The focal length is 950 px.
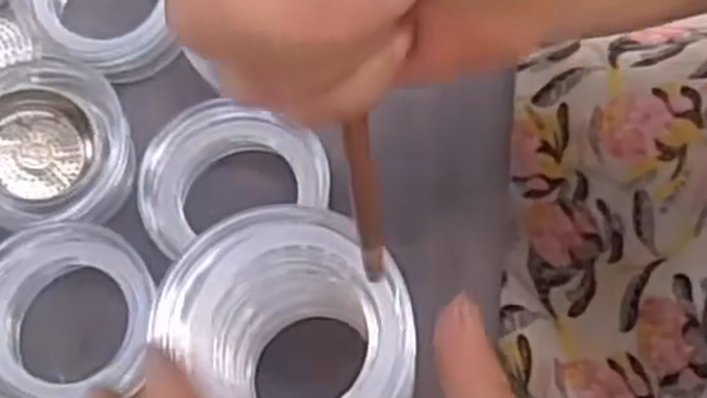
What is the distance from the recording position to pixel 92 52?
15.20 inches

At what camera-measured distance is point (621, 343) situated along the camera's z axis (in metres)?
0.45

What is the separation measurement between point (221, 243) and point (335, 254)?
32 mm

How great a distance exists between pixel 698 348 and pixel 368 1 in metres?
0.28

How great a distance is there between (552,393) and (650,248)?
0.278 ft

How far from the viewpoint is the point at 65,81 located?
14.82 inches

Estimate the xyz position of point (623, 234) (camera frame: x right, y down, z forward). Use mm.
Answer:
(134, 17, 466)

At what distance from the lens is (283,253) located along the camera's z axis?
0.27 metres

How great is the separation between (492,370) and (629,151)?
26.5cm

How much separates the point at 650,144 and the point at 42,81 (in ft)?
0.92

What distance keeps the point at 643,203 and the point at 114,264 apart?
0.26m

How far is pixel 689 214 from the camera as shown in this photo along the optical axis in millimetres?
434

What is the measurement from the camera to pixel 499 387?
0.763ft

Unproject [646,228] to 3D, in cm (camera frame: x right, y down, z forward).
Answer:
(14.2, 1.4, 45.5)

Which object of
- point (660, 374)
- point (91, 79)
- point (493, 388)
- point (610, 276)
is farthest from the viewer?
point (610, 276)

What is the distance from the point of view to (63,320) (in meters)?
0.37

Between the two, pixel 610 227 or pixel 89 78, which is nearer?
pixel 89 78

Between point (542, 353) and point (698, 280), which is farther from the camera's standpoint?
point (542, 353)

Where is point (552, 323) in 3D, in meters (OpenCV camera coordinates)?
(0.100, 0.063, 0.471)

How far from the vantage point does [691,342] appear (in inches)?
15.75

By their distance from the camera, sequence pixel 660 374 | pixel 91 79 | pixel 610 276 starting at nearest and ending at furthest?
pixel 91 79 → pixel 660 374 → pixel 610 276

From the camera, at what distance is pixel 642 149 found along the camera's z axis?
0.46m

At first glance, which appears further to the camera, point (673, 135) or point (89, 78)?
point (673, 135)
